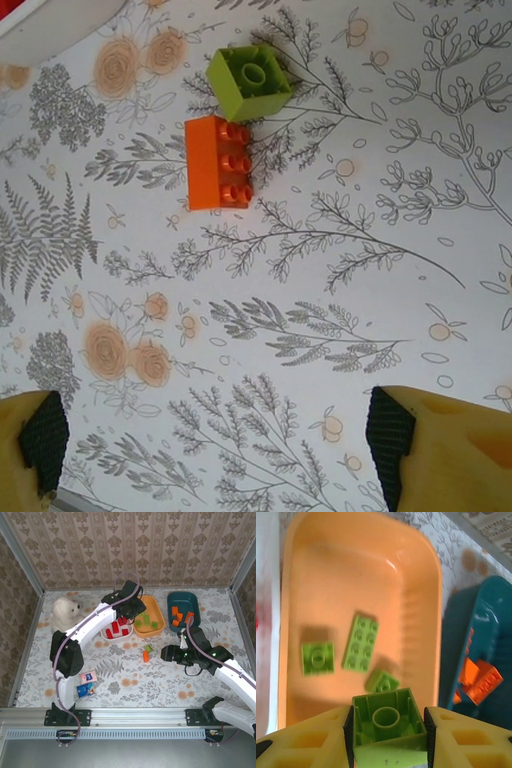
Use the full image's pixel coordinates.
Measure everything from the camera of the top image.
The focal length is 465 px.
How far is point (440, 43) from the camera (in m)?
0.210
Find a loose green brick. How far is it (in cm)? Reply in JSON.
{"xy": [249, 81], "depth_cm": 23.1}
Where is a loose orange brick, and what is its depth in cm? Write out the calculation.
Position in the image: (218, 163)
Edges: (215, 115), (221, 208)
Size in the image = √((221 − 215)² + (208 − 115)²) = 93 px
Real size ≈ 4.7 cm
Depth = focal length × real size / size in the image = 465 × 4.7 / 93 = 23.5 cm
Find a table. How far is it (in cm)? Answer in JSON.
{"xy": [363, 281], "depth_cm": 23.0}
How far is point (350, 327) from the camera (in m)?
0.234
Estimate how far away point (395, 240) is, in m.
0.222
